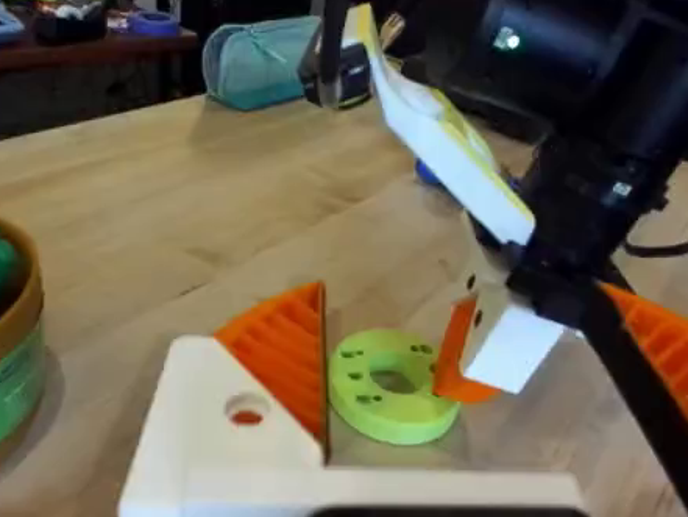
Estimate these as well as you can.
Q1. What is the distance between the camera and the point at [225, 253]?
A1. 0.482 m

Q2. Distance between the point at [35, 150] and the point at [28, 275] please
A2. 0.353 m

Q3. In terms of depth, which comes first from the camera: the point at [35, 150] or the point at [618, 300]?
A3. the point at [618, 300]

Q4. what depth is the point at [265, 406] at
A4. 0.107 m

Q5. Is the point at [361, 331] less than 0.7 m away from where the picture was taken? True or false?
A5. true

